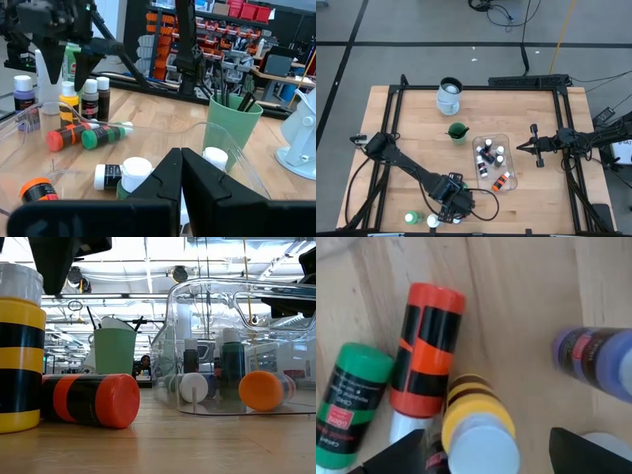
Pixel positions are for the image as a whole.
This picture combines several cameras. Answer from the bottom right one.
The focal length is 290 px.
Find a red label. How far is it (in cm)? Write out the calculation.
Location: (341, 414)
Opposite edges: (328, 413), (350, 421)
Span in the image = √((350 − 328)² + (421 − 413)²) = 23 px
Real span ≈ 1.3 cm
Depth = focal length × real span / span in the image = 290 × 1.3 / 23 = 16.4 cm
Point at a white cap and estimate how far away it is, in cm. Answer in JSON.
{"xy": [475, 434], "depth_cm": 10.5}
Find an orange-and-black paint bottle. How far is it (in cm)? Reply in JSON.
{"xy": [426, 349], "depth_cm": 15.8}
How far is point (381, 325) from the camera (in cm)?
18.6
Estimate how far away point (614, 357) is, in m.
0.122
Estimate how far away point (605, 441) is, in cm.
19.4
